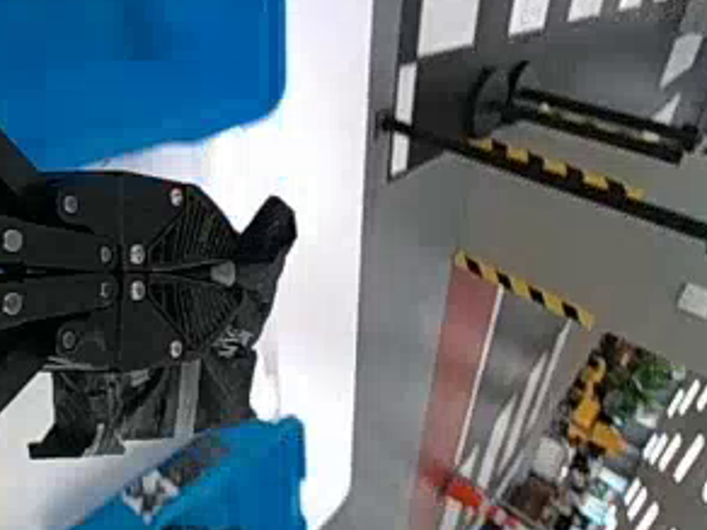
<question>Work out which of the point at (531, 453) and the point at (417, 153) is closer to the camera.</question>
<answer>The point at (417, 153) is nearer the lens.</answer>
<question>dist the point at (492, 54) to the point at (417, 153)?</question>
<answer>Best guess: 0.62 m.</answer>
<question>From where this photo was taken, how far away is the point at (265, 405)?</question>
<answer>0.61 m from the camera.</answer>
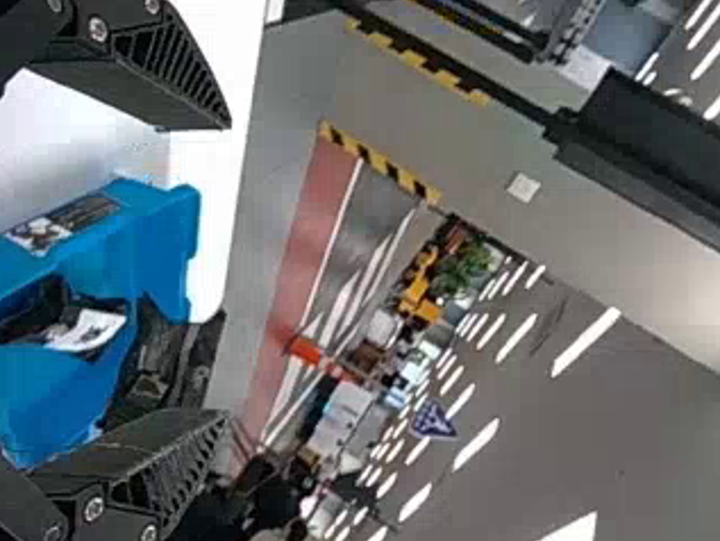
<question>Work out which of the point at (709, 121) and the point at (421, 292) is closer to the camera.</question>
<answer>The point at (709, 121) is nearer the lens.</answer>
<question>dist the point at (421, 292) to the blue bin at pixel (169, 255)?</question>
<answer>Best guess: 10.00 m.</answer>
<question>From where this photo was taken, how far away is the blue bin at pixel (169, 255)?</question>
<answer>0.60 m from the camera.</answer>
